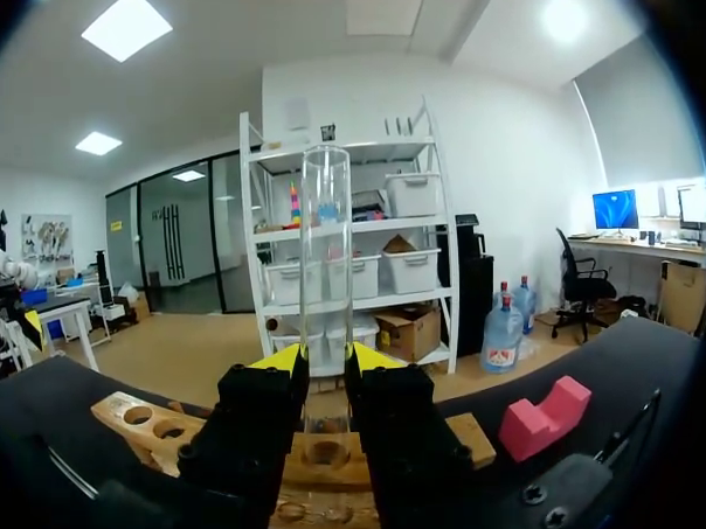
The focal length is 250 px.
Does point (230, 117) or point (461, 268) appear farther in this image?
point (230, 117)

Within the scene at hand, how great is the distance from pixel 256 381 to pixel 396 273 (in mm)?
1273

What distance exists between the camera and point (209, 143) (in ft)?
9.197

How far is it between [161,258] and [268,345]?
9.922ft

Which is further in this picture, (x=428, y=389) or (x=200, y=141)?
(x=200, y=141)

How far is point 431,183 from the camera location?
123.9 centimetres

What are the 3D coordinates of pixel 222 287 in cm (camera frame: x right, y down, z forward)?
(-182.3, 34.4, 313.1)

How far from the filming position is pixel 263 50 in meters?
1.379

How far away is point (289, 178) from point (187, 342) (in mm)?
1993

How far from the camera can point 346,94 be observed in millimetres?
1647

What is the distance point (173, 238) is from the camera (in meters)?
2.995

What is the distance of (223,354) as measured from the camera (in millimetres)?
1922

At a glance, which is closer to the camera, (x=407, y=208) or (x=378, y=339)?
(x=407, y=208)

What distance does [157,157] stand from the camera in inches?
109.67

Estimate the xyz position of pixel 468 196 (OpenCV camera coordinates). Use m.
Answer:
(0.938, -0.535, 1.793)

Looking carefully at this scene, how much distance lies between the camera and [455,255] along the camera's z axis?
1.327m

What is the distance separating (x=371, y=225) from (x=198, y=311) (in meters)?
3.147
